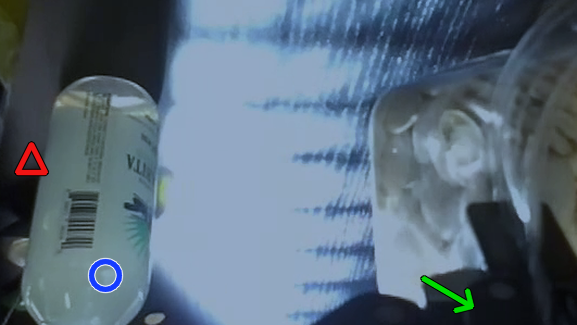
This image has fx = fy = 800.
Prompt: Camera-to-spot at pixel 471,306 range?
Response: about 4.8 inches

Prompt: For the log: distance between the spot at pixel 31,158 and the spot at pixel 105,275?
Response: about 5.0 inches

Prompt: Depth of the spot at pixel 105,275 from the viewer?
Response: about 12.8 inches

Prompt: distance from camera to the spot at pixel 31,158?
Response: about 16.9 inches

